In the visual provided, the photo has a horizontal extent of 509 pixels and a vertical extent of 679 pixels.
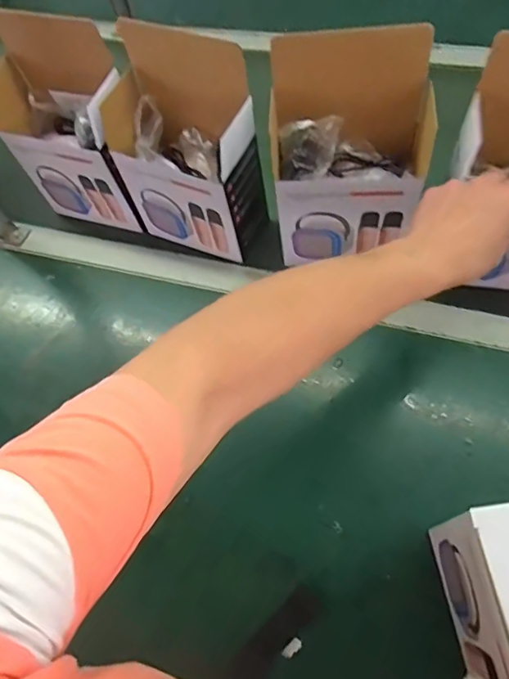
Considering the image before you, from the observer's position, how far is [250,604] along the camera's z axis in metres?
0.422

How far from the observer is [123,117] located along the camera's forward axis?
522 millimetres

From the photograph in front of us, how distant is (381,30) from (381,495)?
41.8 centimetres

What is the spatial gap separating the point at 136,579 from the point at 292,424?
0.196 meters

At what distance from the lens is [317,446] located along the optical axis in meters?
0.477

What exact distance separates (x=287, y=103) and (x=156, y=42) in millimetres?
150

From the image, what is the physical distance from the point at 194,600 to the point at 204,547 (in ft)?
0.137

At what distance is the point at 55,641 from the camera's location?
7.84 inches

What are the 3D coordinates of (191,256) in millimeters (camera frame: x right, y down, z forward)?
(-80, -106, 617)

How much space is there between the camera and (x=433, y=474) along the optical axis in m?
0.467

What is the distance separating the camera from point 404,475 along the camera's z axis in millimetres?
468

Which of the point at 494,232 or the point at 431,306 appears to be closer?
the point at 494,232

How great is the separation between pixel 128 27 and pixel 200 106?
0.334 feet

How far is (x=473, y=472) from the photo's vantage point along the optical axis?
0.464 meters

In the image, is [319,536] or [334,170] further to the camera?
[334,170]

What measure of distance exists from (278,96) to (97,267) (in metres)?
0.319

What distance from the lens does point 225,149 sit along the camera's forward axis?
464mm

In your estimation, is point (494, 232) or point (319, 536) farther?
point (319, 536)

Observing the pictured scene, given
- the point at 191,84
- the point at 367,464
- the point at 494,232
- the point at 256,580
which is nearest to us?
the point at 494,232

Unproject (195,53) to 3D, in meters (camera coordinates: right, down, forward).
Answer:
(-0.061, -0.299, 0.504)

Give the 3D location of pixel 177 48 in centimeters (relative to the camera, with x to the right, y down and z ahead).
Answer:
(-8.0, -30.0, 49.8)

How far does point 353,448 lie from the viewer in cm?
47.9

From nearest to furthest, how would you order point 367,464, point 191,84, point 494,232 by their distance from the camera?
point 494,232, point 367,464, point 191,84
